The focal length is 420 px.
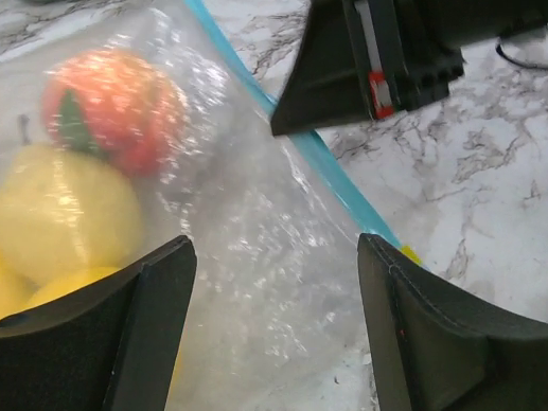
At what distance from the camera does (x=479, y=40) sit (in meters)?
0.16

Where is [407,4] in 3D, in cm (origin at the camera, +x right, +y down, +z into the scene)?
(5.2, -7.9, 15.7)

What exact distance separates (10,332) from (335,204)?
262mm

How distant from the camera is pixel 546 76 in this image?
0.41 meters

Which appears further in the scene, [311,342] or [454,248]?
[454,248]

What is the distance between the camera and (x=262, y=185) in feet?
1.04

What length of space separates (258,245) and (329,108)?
118 millimetres

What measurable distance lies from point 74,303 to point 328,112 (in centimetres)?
16.0

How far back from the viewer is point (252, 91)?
36.6 cm

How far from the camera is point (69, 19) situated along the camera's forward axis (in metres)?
0.40

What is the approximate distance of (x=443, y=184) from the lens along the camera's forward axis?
1.077ft

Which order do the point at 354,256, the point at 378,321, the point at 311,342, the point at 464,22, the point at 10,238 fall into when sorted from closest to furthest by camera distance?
the point at 378,321 → the point at 464,22 → the point at 10,238 → the point at 311,342 → the point at 354,256

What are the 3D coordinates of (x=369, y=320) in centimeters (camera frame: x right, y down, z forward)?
(3.1, 3.7, 13.4)

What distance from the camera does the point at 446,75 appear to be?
0.639 feet

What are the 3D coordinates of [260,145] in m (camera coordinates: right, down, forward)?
(-0.011, -0.049, 0.336)

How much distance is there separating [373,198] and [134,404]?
252 millimetres

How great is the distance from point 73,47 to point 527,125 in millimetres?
423

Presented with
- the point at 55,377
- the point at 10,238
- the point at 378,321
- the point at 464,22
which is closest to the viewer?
the point at 55,377

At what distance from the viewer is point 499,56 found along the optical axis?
41.8 cm

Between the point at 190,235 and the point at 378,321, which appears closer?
the point at 378,321

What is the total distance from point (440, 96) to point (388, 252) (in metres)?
0.11

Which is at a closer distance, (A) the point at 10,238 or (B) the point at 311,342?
(A) the point at 10,238

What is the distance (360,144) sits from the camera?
34.4cm
